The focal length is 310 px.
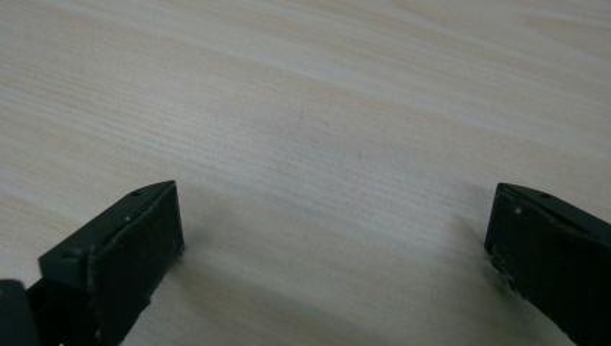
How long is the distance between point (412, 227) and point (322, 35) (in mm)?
91

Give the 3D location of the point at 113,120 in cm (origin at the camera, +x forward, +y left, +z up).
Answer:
(12.0, 7.4, 2.0)

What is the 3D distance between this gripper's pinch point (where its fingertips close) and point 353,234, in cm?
1.8

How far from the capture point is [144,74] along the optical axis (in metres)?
0.13

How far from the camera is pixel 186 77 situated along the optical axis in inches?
5.08

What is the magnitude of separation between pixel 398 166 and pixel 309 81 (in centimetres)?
5.0

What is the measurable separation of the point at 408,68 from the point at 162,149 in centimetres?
10.4

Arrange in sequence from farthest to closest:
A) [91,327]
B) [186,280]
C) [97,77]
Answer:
1. [97,77]
2. [186,280]
3. [91,327]

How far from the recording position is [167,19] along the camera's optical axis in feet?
0.47

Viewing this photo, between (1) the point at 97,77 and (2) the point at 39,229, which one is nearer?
(2) the point at 39,229

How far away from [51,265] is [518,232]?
9.6 centimetres

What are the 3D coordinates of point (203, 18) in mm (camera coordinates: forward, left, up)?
(143, 46, 71)

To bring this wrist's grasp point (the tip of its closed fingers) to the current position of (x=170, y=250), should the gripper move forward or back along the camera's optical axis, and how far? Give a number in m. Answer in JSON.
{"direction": "back", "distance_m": 0.033}

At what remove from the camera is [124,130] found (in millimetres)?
119

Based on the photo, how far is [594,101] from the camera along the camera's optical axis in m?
0.12

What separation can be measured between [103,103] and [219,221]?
71 millimetres

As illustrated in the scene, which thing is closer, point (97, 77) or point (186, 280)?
point (186, 280)

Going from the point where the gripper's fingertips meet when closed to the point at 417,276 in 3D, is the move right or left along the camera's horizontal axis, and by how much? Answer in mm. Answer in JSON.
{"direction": "right", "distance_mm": 26}

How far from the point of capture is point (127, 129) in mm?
119

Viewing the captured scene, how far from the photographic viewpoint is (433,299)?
0.311 ft

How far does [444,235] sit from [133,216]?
9.1 cm

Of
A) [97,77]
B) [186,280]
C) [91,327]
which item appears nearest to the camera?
[91,327]

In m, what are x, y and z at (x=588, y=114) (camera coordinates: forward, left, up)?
(0.122, -0.111, 0.023)

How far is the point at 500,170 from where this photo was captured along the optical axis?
112 mm

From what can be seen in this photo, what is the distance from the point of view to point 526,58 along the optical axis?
13.3 centimetres

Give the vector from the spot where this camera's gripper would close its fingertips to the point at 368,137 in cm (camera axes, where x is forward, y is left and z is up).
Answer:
(0.5, -1.5, 2.0)
